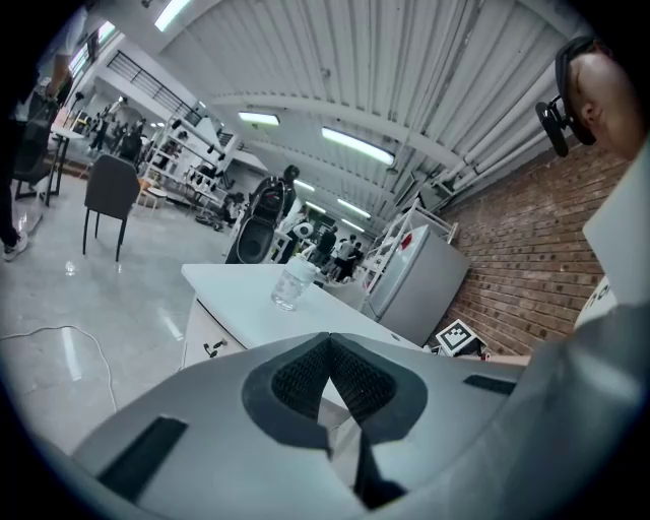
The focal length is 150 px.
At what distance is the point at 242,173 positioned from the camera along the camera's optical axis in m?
4.429

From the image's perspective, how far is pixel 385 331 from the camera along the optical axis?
2.388ft

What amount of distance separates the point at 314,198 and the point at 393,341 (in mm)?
4898

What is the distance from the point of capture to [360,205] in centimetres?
445.0

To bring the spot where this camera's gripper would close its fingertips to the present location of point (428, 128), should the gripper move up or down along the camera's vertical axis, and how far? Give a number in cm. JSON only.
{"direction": "up", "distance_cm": 174.3}

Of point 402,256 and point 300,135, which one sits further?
point 300,135

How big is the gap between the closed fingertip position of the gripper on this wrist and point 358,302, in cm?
131.2

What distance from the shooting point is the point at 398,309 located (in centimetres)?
115.2

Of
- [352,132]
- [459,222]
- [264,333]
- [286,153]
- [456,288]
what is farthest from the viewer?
[286,153]

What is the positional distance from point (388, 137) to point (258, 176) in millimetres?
4171

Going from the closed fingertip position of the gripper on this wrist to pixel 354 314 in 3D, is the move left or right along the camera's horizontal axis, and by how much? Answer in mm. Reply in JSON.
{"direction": "right", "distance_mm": 135}

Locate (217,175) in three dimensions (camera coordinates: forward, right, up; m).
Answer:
(3.516, -3.094, 2.324)

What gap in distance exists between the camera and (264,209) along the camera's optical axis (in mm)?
1524

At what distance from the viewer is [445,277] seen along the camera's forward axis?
1.109 m

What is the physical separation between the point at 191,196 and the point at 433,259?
15.324 ft

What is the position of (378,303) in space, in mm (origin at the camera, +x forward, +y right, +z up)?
(1277, 448, -405)

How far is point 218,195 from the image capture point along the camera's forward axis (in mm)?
3798

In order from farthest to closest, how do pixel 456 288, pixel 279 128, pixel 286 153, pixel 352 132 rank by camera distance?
pixel 286 153 > pixel 279 128 > pixel 352 132 > pixel 456 288

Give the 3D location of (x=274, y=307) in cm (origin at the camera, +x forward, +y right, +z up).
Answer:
(42.0, -15.1, -14.6)

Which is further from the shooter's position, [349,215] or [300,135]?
[349,215]

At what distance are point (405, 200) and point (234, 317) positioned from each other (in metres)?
3.614

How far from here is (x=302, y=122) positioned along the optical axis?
254.4cm

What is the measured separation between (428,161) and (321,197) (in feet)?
10.818

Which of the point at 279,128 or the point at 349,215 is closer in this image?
the point at 279,128

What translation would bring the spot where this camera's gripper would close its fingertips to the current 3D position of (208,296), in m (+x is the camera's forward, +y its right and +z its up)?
(0.181, -0.274, -0.035)

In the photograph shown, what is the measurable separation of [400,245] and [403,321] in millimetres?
787

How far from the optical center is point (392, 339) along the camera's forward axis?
25.67 inches
